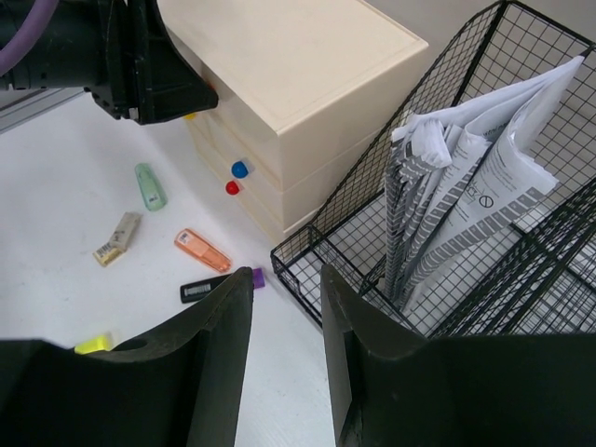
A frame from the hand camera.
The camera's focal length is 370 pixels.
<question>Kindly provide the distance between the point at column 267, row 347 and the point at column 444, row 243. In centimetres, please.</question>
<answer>The distance is about 23.8 cm.</answer>
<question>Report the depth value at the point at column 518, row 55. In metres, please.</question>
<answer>It's roughly 0.424 m from the lens.</answer>
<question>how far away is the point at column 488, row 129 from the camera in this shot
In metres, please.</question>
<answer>Roughly 0.278 m.</answer>
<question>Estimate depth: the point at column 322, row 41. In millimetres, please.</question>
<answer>Approximately 326 mm.</answer>
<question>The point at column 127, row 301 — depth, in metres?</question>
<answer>About 0.460 m from the camera.</answer>
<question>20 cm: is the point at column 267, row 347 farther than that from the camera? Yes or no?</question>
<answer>Yes.</answer>
